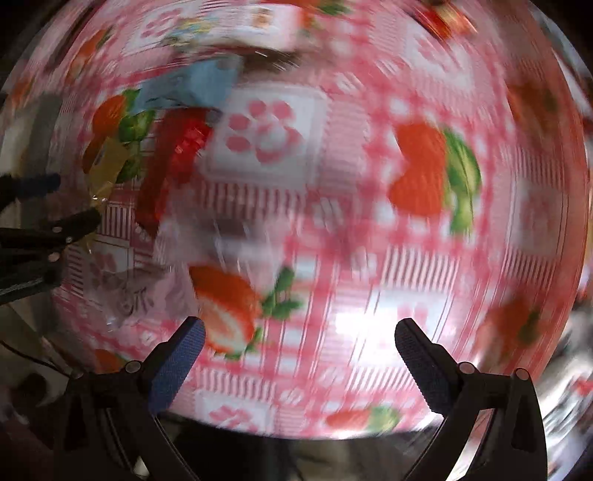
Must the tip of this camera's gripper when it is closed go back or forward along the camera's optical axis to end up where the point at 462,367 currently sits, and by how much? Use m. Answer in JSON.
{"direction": "back", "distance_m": 0.072}

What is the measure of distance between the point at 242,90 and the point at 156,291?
16.5 cm

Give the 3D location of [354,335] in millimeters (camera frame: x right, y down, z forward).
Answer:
(43, 64, 166)

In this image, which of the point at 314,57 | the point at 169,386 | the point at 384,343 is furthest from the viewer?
the point at 384,343

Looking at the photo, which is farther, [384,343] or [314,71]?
[384,343]

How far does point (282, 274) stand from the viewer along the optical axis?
157 mm

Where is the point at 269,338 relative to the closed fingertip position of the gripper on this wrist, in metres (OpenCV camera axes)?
(-0.023, 0.028, 0.036)

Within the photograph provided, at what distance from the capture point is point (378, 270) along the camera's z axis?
15.7 centimetres

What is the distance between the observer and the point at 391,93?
0.132m

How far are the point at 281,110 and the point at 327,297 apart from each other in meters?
0.135

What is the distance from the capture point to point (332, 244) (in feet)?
0.502

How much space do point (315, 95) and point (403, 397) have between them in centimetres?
27.9

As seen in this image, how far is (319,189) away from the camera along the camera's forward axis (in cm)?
14.6

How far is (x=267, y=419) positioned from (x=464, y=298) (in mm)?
219

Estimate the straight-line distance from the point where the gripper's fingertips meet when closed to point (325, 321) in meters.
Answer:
0.041

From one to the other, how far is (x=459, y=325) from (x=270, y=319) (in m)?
0.172

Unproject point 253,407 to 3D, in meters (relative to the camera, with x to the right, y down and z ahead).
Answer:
(-0.043, 0.148, 0.180)

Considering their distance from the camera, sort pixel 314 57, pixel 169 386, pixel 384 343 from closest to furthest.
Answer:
pixel 169 386 < pixel 314 57 < pixel 384 343

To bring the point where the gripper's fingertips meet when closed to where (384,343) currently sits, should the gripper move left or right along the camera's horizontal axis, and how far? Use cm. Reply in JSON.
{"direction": "right", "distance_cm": 6.9}

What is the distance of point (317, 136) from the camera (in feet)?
0.457

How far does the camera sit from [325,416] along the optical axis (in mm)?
183

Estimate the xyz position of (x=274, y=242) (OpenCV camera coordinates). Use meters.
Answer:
(-0.016, -0.007, 0.152)

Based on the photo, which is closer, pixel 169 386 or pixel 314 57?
pixel 169 386

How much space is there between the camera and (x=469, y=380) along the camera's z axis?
0.166 ft

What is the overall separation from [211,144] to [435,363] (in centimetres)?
17.6

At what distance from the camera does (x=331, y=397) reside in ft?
0.583

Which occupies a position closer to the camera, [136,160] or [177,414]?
[136,160]
